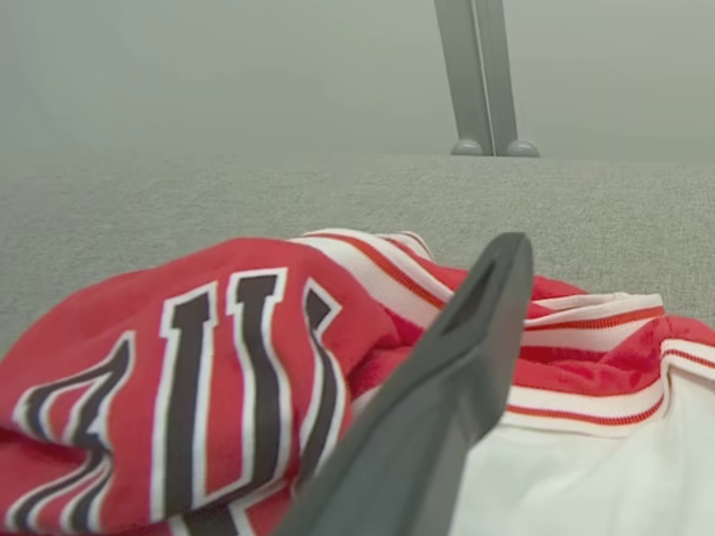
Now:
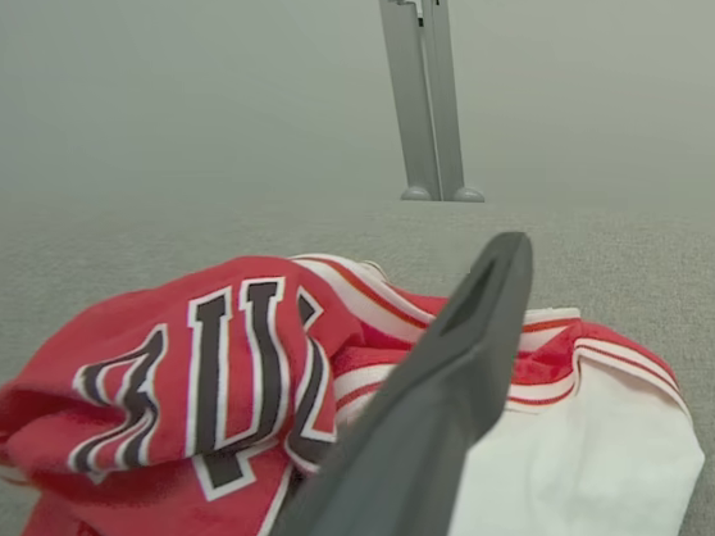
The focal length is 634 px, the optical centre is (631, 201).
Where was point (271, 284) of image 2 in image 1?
[268, 277]
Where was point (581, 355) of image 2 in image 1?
[671, 364]
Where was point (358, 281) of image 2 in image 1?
[388, 263]
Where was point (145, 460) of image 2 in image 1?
[97, 527]
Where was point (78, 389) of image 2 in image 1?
[20, 421]
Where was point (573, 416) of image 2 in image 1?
[666, 446]
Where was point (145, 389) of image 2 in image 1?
[96, 429]
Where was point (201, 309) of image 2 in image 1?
[180, 312]
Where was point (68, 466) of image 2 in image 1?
[6, 525]
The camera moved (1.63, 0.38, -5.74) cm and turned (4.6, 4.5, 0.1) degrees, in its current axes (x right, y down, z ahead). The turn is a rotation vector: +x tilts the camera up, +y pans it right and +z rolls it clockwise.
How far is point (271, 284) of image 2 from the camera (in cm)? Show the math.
Same point in image 1: (268, 277)
Lens distortion: small
Without the rotation = (268, 277) rotated by (-4.6, -4.5, -0.1) degrees = (193, 335)
Shift in x = 193 - 271 = -78 px
Pixels from centre = 193 - 631 = -438 px
Depth = (focal length · move right - pixels from centre · move ahead) / shift = (634 · 1.63 - (-438) · (-5.74)) / (-78) = (1033.42 - 2514.12) / (-78) = -1480.7 / (-78) = 19.0 cm
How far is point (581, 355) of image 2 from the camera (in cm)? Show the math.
Same point in image 1: (671, 364)
Lens distortion: small
Without the rotation = (671, 364) rotated by (-4.6, -4.5, -0.1) degrees = (622, 419)
Shift in y = 419 - 355 = 64 px
Pixels from centre = 419 - 201 = 218 px
Depth = (focal length · move down - pixels from centre · move ahead) / shift = (634 · 0.38 - 218 · (-5.74)) / 64 = (240.92 - (-1251.32)) / 64 = 1492.24 / 64 = 23.3 cm
